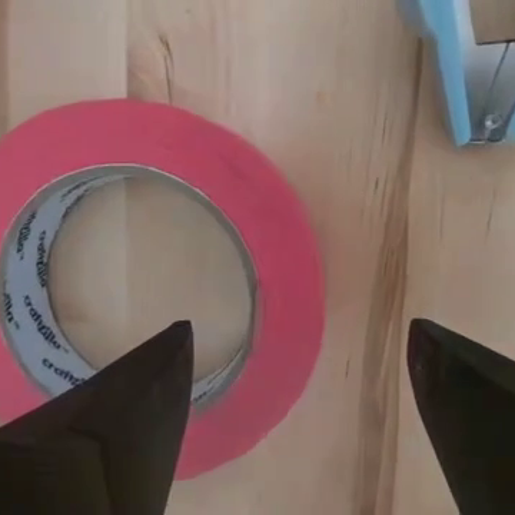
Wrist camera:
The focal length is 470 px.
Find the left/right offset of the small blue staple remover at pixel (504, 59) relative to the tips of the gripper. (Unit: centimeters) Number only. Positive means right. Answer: 5.3
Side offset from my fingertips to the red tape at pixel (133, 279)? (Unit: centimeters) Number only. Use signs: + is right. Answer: -5.5
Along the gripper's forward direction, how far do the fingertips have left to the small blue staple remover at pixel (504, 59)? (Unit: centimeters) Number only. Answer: 3.7
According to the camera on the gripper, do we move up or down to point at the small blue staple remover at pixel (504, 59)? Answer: up
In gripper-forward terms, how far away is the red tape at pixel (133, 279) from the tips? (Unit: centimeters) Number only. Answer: 5.2
